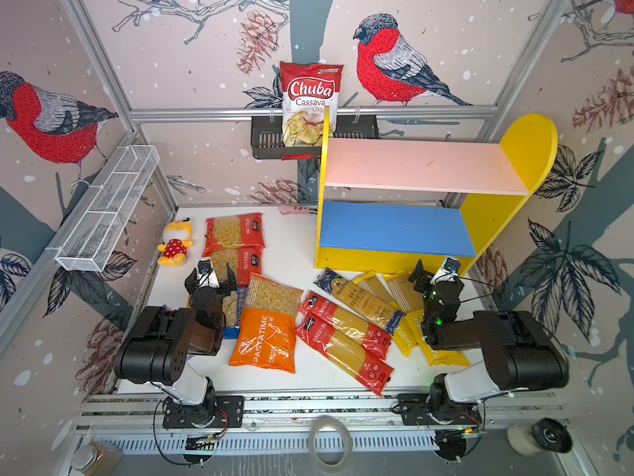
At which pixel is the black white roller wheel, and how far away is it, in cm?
(545, 432), 62.2 cm
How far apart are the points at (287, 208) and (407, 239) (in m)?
0.491
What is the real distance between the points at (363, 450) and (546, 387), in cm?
44.3
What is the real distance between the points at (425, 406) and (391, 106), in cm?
89.3
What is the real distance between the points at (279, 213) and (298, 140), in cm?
38.0
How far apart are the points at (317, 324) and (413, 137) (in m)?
0.739
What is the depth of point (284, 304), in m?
0.892
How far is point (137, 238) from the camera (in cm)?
103.1
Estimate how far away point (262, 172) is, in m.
1.152
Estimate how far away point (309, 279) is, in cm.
99.7
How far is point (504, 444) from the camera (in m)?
0.701
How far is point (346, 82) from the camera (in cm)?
90.4
